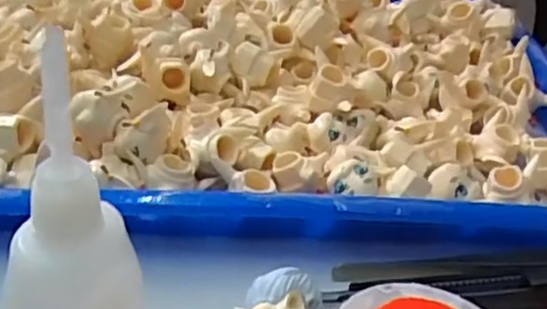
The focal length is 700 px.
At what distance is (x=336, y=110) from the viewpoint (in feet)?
1.014

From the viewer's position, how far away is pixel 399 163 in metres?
0.291

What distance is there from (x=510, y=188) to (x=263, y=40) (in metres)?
0.144

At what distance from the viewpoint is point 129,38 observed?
32.9 centimetres

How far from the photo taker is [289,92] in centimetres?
32.4

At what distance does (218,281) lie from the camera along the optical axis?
257 millimetres

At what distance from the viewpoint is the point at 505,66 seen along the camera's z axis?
37.8 centimetres

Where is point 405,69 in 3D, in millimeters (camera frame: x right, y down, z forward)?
(64, -41, 346)

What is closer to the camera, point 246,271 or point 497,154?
point 246,271

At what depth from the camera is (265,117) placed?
0.308 m

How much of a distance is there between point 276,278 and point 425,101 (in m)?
0.154

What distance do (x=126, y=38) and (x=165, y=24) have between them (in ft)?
0.093

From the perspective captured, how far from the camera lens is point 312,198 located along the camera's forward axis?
25.4cm

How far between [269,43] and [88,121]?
0.117 m

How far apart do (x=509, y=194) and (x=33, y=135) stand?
0.187m

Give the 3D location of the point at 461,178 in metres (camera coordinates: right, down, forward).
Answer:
(0.075, 0.010, 0.284)

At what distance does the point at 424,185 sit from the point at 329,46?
0.338 feet

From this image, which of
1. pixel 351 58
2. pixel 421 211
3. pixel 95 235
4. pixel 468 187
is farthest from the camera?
pixel 351 58

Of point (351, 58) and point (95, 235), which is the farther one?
point (351, 58)

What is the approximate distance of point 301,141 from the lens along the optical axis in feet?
1.003

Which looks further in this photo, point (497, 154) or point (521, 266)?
point (497, 154)

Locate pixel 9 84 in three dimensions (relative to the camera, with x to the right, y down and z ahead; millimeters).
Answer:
(-104, -28, 275)

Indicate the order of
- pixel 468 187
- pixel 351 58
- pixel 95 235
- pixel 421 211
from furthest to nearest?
pixel 351 58 → pixel 468 187 → pixel 421 211 → pixel 95 235
